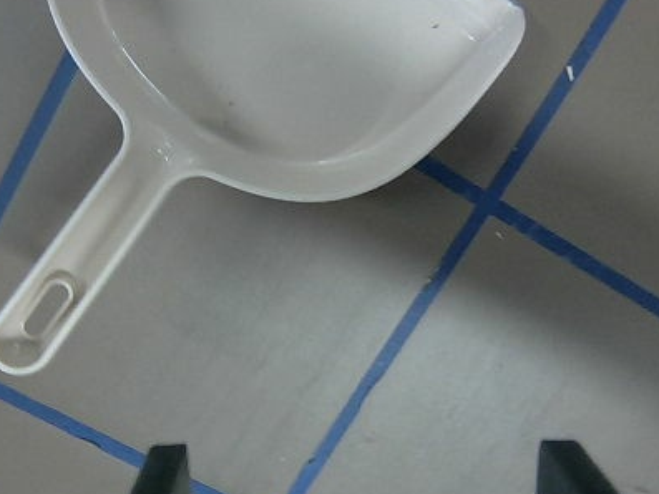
(1) Which is nearest the camera out of the spot at (x=92, y=53) and the spot at (x=560, y=486)?
Solution: the spot at (x=560, y=486)
(2) how about the spot at (x=14, y=274), is it farther than 0.9 metres from the camera
Yes or no?
Solution: no
(3) For the log: distance between the spot at (x=294, y=232) and the spot at (x=92, y=53)? Measure in m.
Solution: ~0.143 metres
(4) How far off is the spot at (x=309, y=387) from whoever took this picture? Measure in m.
Solution: ~0.463 metres
